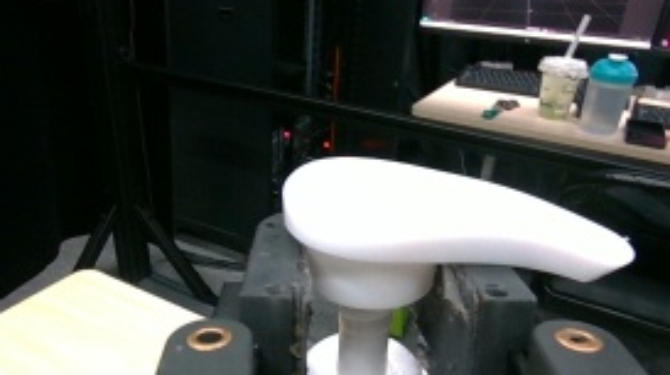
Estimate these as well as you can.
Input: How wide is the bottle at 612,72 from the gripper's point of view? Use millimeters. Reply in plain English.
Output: To grasp the bottle at 612,72, the gripper must open about 82 mm.
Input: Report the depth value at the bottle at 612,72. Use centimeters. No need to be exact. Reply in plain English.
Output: From the viewpoint of this photo, the bottle at 612,72 is 107 cm away.
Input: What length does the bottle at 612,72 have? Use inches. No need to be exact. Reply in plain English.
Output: The longest side of the bottle at 612,72 is approximately 6 in.
